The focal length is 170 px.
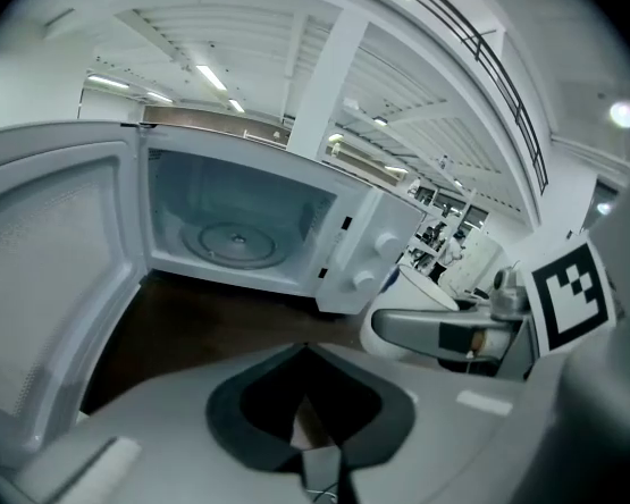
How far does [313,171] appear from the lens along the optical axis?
0.214 m

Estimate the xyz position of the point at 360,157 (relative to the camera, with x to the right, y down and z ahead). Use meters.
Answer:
(1.443, -3.010, 5.038)

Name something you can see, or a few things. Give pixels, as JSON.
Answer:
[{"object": "cup", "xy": [412, 300]}]

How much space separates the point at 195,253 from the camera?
0.866 ft

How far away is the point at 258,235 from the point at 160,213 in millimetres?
218

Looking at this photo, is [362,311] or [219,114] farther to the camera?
[219,114]

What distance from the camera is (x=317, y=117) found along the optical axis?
39.07 inches

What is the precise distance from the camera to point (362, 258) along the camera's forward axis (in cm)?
26.7

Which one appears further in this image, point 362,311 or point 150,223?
point 362,311

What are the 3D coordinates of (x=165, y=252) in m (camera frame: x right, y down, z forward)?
(-0.253, -0.003, 0.233)

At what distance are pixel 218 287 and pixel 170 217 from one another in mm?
181

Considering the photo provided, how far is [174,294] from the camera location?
218 mm

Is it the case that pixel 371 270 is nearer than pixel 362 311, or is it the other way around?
pixel 371 270

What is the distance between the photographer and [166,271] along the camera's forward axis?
9.62 inches

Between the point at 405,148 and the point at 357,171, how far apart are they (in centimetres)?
51.6

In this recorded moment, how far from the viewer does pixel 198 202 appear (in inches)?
14.60

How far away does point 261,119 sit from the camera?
4541 mm

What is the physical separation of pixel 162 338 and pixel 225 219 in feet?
1.066
